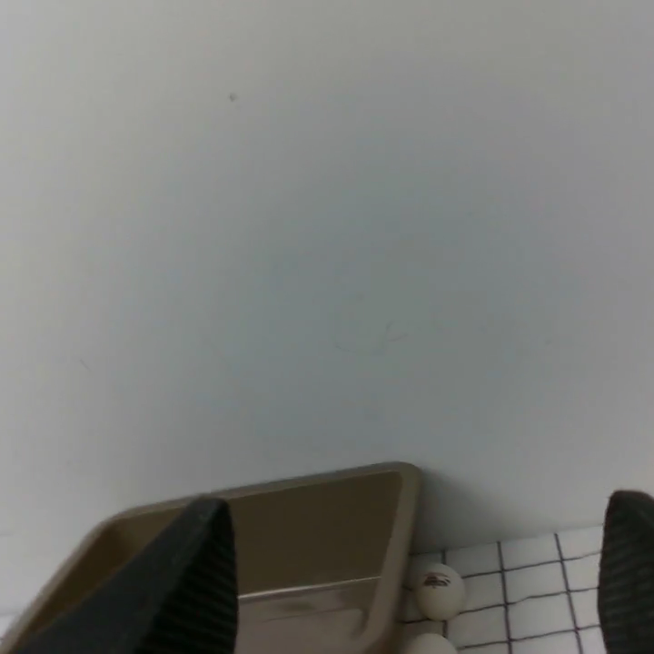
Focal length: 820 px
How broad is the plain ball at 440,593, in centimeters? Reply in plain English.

The physical width of the plain ball at 440,593 comes out to 3.8 cm.

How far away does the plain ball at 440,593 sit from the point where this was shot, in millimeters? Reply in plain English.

The camera sees the plain ball at 440,593 at a depth of 612 mm.

